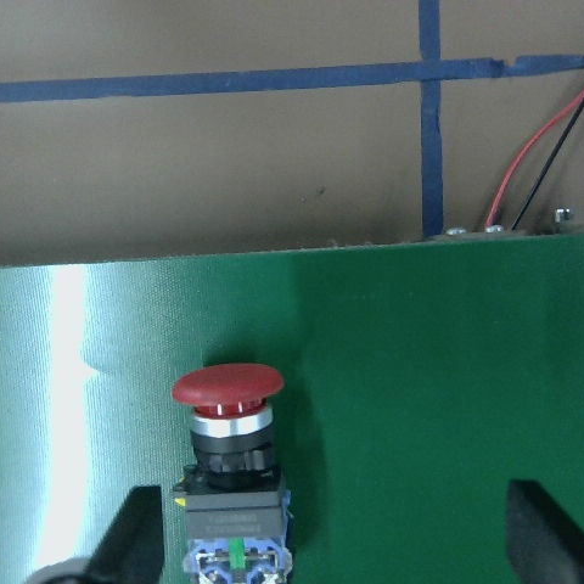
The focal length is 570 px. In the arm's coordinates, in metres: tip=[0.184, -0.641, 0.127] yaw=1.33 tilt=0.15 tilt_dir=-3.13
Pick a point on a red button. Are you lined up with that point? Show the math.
Red button: at (226, 389)
Where the gripper would land: (326, 446)
Offset right in the picture ≈ -0.035 m
Offset up in the picture ≈ 0.025 m
Picture right, in the arm's axes = (cos(yaw), sin(yaw)) = (cos(1.33), sin(1.33)) = (0.238, 0.971)
Picture up, in the arm's axes = (-sin(yaw), cos(yaw)) = (-0.971, 0.238)
Move = offset right * picture right + offset up * picture up = -0.035 * (0.238, 0.971) + 0.025 * (-0.971, 0.238) = (-0.033, -0.028) m
Target = tip + move = (0.184, -0.641) + (-0.033, -0.028) = (0.151, -0.669) m
Length of the move = sqrt((-0.033)^2 + (-0.028)^2) = 0.043 m
Lined up (within 0.02 m)? 0.043 >= 0.02, so no
